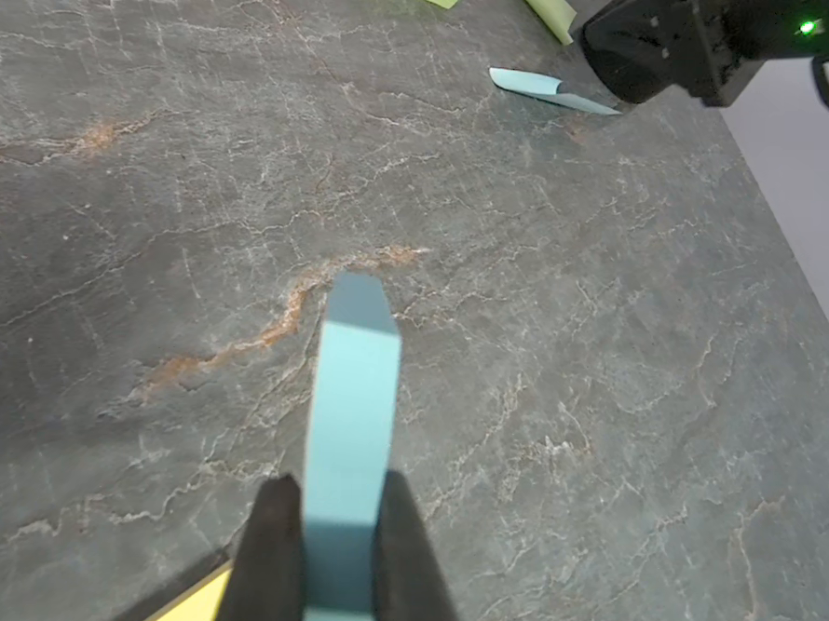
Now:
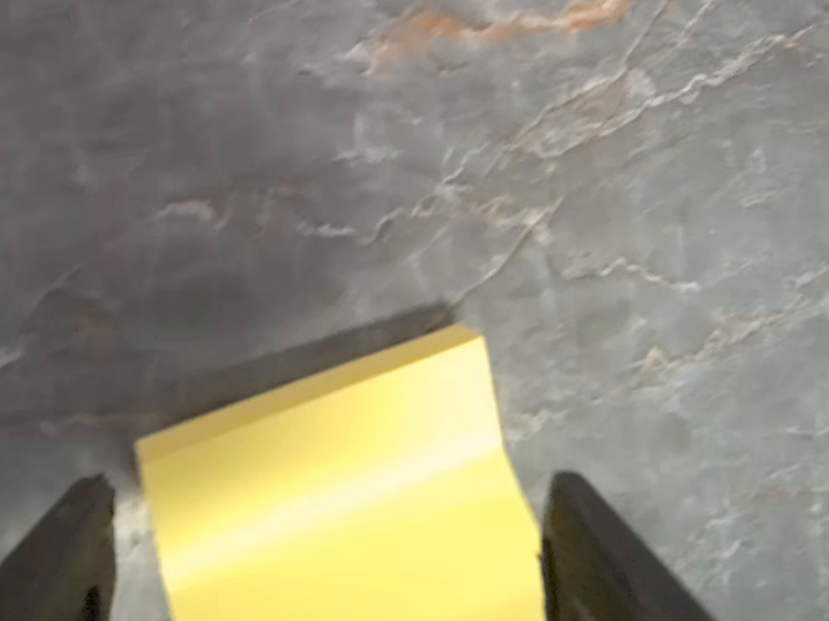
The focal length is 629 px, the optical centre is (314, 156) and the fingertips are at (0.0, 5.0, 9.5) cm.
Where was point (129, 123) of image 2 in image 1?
out of view
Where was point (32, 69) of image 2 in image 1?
out of view
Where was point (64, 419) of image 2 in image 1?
out of view
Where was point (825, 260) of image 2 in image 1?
[470, 444]
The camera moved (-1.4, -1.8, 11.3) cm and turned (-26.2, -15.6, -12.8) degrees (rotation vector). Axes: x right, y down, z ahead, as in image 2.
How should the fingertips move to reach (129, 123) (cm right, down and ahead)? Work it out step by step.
Match in image 1: out of view, so can't triangulate
Estimated depth ≈ 12.5 cm
Right of the camera = (x - centre x) · depth / focal length = (129 - 314) · 12.5 / 629 = -3.7 cm
Down from the camera = (y - centre y) · depth / focal length = (123 - 156) · 12.5 / 629 = -0.7 cm
Offset = (right, down, depth) - fingertips = (-3.7, -0.7, 12.5) - (0.0, 5.0, 9.5) = (-3.7, -5.7, 3.0) cm
Between the fingers? no
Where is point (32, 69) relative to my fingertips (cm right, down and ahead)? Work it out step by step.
Match in image 1: out of view, so can't triangulate
Estimated depth ≈ 11.9 cm
Right of the camera ≈ -5.4 cm
Down from the camera ≈ -1.5 cm
Offset = (right, down, depth) - fingertips = (-5.4, -1.5, 11.9) - (0.0, 5.0, 9.5) = (-5.4, -6.5, 2.4) cm
Between the fingers? no
